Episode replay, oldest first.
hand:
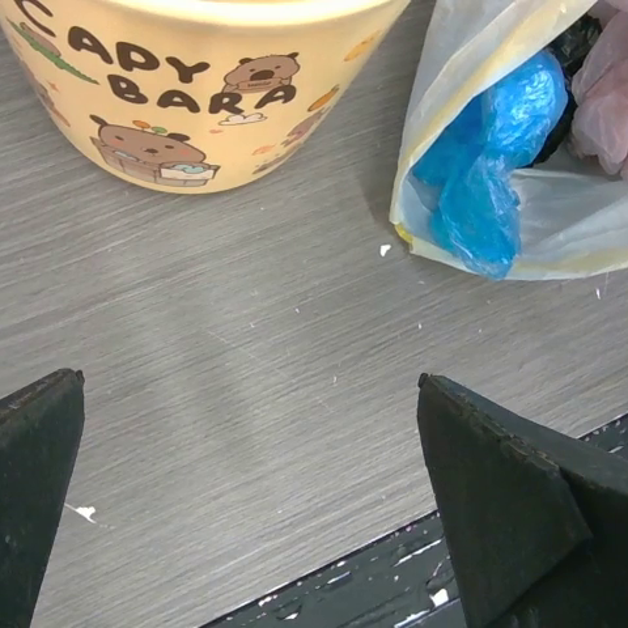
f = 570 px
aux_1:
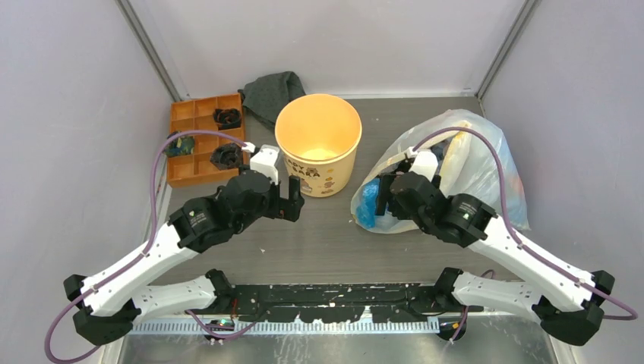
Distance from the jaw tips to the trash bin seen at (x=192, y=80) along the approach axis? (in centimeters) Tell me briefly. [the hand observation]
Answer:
The trash bin seen at (x=192, y=80): 13.2 centimetres.
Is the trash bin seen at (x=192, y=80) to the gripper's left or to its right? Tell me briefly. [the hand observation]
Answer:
That's left.
